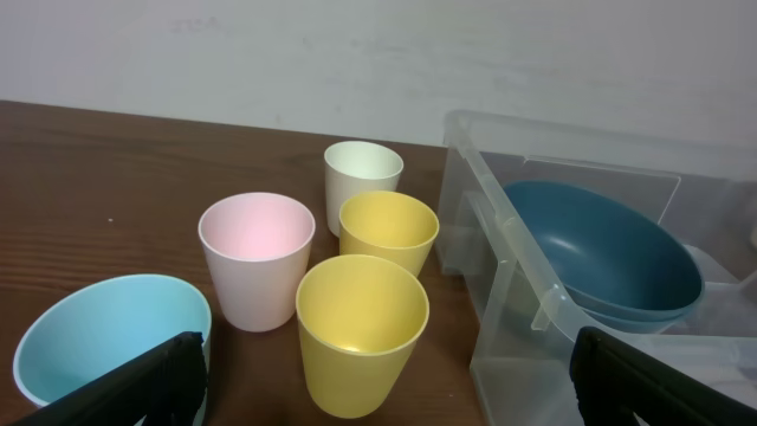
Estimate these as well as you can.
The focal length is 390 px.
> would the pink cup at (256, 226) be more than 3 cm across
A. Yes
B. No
A.
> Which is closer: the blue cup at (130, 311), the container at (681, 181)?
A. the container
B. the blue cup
B.
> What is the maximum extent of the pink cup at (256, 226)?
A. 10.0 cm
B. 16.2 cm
A.
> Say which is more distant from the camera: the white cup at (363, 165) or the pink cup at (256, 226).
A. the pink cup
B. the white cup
B.
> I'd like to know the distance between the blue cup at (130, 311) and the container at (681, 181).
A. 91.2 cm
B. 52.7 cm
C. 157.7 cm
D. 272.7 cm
B.
